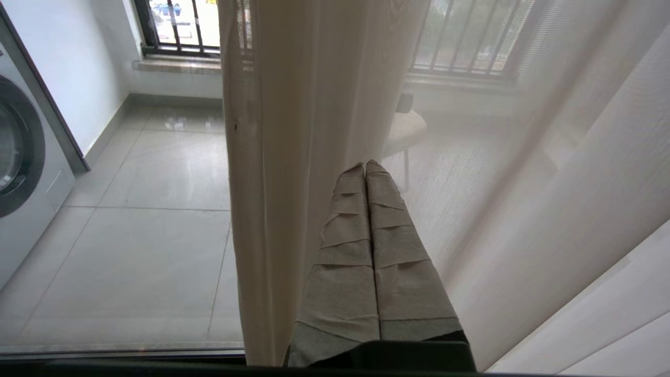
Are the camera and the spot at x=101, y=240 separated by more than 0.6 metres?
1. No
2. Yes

2

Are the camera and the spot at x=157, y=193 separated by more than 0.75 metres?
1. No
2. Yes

2

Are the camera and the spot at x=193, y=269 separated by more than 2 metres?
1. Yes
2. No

2

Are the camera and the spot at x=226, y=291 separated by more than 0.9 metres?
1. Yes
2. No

1

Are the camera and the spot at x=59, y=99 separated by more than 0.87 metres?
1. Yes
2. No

1

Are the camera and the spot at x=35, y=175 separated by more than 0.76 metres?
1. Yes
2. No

1

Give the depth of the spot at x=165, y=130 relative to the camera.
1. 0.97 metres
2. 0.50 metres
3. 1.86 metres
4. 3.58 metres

3

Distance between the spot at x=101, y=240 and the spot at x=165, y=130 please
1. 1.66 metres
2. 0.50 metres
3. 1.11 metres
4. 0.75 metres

4

